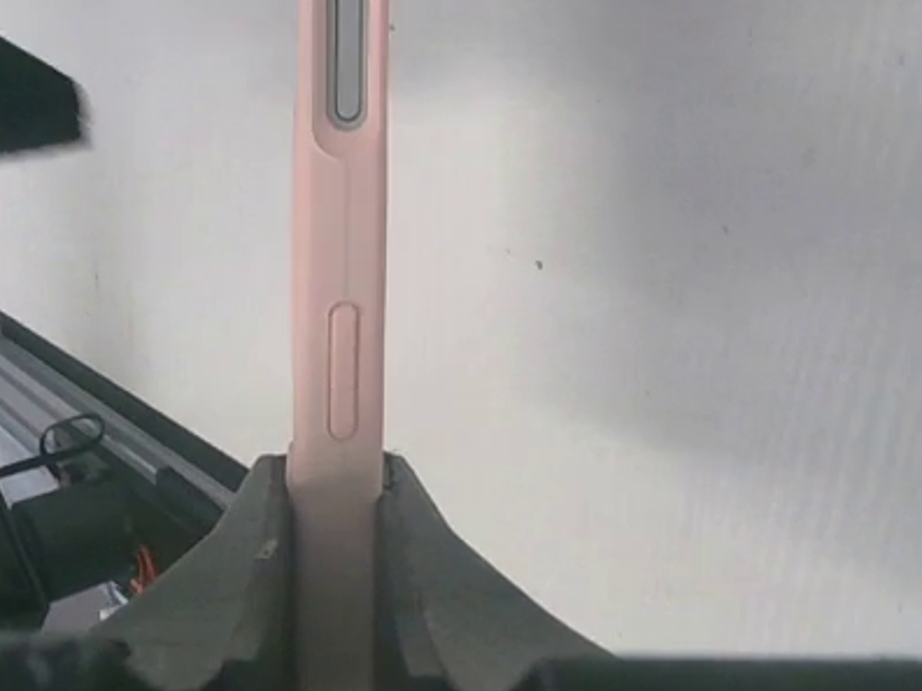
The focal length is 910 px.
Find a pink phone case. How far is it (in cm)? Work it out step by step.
Location: (334, 468)
Endpoints: (294, 269), (383, 270)
Span in the image = √((383 - 294)² + (270 - 269)²) = 89 px
Actual span ≈ 1.1 cm
Distance = focal length · actual span / span in the image = 910 · 1.1 / 89 = 11.2 cm
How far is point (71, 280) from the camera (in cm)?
56.3
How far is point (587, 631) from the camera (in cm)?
29.0
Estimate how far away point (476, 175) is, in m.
0.287
